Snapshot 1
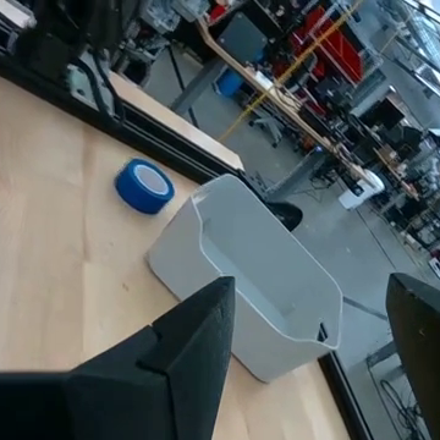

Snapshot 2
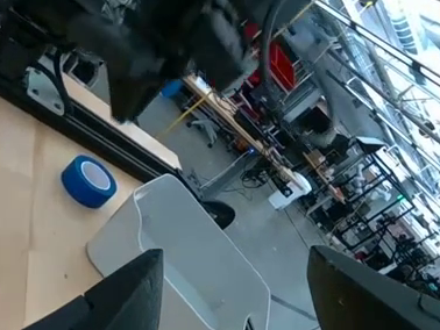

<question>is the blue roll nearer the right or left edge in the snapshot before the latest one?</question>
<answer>Left</answer>
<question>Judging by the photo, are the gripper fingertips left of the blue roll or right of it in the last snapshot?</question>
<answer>Right</answer>
